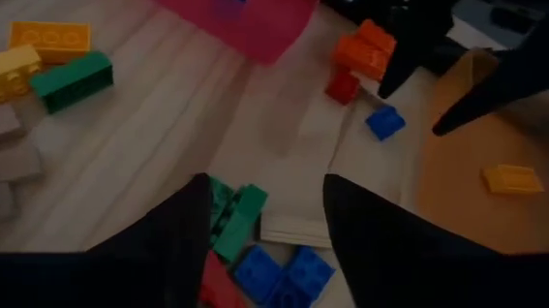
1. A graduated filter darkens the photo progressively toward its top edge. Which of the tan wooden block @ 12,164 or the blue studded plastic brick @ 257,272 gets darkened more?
the tan wooden block
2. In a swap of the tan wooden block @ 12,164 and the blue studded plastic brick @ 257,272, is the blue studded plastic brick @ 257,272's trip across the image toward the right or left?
left
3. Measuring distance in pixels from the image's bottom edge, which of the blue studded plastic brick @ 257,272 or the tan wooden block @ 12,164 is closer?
the blue studded plastic brick
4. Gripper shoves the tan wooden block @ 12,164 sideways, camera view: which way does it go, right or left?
left
